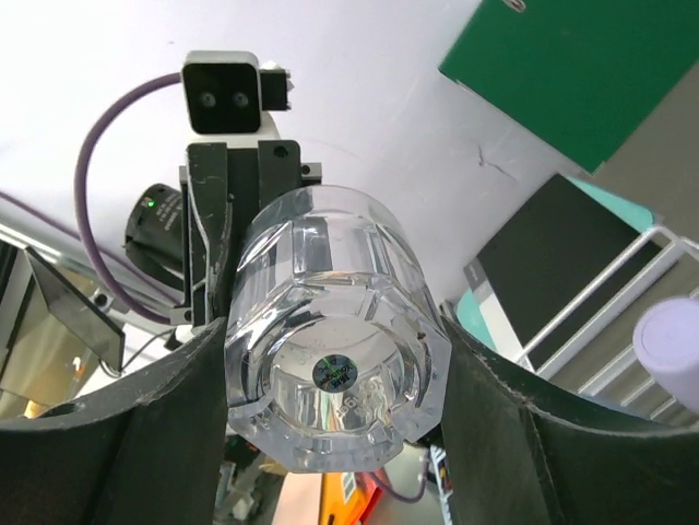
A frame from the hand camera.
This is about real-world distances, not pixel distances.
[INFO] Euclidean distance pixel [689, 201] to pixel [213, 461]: 56.5 cm
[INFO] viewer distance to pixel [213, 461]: 10.5 cm
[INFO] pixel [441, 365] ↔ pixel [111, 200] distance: 81.6 cm
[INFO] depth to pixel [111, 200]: 77.7 cm
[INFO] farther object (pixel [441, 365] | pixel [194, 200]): pixel [194, 200]
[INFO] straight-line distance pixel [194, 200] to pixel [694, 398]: 31.7 cm
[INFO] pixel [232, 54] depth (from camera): 23.9 cm
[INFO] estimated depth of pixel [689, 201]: 47.1 cm
